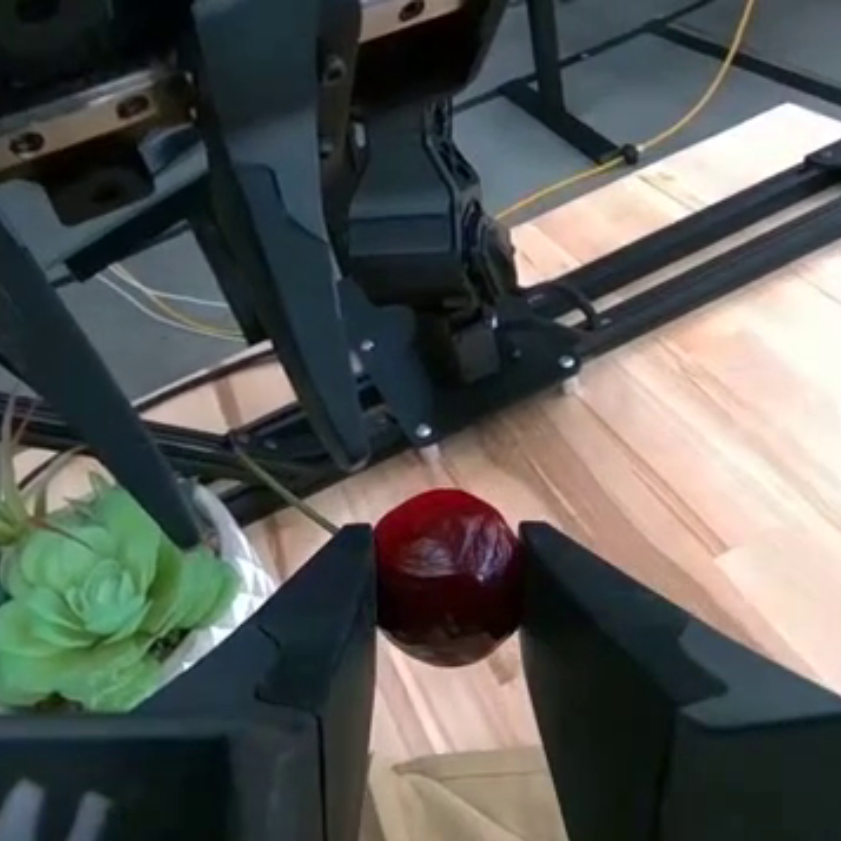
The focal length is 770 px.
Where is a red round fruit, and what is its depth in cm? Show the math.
Pixel: (444, 573)
Edges: (445, 488), (454, 664)
Apparent size = √((454 - 445)² + (664 - 488)²) = 176 px
True size ≈ 2.4 cm
Distance = focal length · true size / apparent size = 770 · 2.4 / 176 = 10.5 cm
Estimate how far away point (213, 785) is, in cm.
3.6
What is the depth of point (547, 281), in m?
0.572
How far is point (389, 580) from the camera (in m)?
0.100
